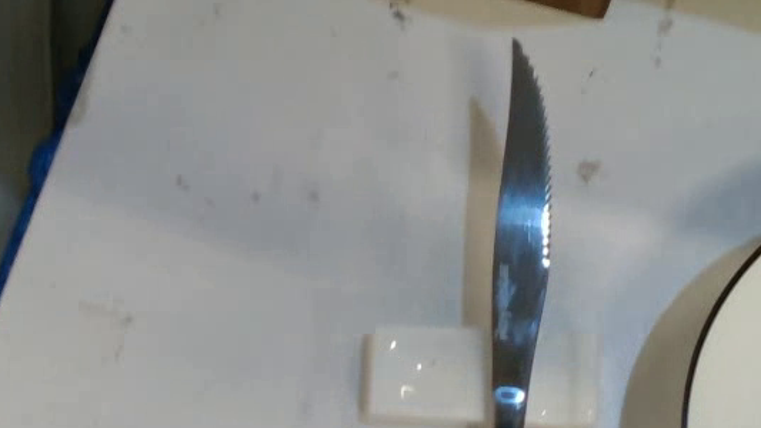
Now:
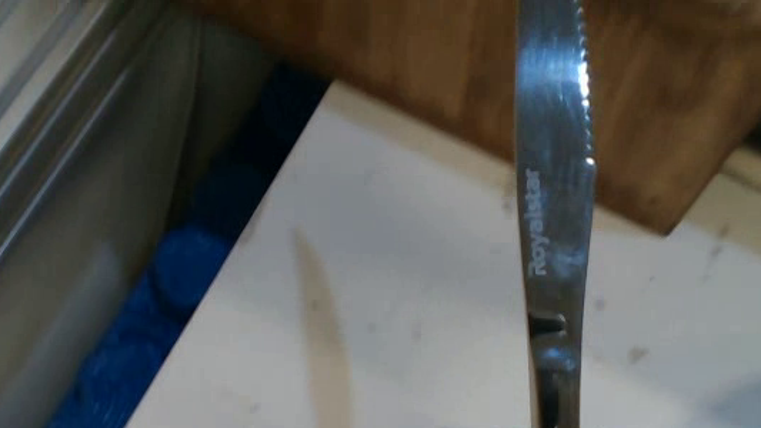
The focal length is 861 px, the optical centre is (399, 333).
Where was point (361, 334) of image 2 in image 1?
[245, 207]
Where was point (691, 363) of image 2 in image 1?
[654, 168]
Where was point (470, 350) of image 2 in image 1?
[382, 203]
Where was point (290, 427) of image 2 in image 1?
[176, 336]
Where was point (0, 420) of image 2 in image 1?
out of view
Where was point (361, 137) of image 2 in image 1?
out of view
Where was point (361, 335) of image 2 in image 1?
[245, 209]
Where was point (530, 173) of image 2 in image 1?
moved
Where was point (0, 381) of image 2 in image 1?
out of view
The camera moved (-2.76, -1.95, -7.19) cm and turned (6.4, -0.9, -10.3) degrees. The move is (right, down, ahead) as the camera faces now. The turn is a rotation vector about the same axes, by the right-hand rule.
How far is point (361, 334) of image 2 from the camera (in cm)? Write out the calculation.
Match in image 1: (245, 207)
Lens distortion: small
Without the rotation = (245, 207) rotated by (-6.4, 0.9, 10.3) degrees = (277, 280)
Disparity in x = 277 − 361 = -84 px
Pixels from centre = 277 − 399 = -122 px
Depth = (focal length × move right − pixels from centre × move ahead) / disparity = (861 × (-2.76) − (-122) × (-7.19)) / (-84) = (-2376.36 − 877.18) / (-84) = -3253.54 / (-84) = 38.7 cm
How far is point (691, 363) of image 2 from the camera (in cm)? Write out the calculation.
Match in image 1: (654, 168)
Lens distortion: small
Without the rotation = (654, 168) rotated by (-6.4, 0.9, 10.3) degrees = (682, 314)
Disparity in y = 314 − 363 = -49 px
Pixels from centre = 314 − 333 = -19 px
Depth = (focal length × move down − pixels from centre × move ahead) / disparity = (861 × (-1.95) − (-19) × (-7.19)) / (-49) = (-1678.95 − 136.61) / (-49) = -1815.56 / (-49) = 37.1 cm
